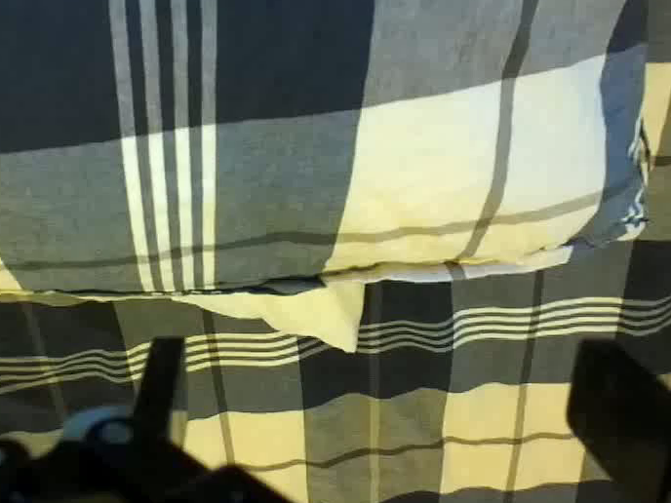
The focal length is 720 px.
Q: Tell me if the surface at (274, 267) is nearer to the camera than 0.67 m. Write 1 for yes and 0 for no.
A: 1
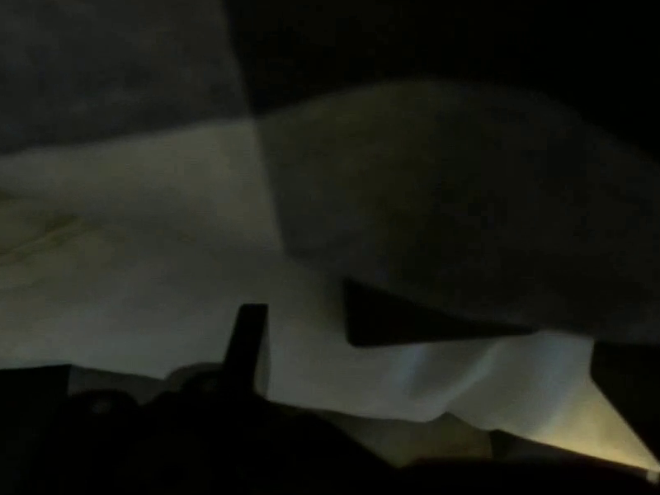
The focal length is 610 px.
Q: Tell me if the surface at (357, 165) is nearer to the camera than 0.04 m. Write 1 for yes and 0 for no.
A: 0
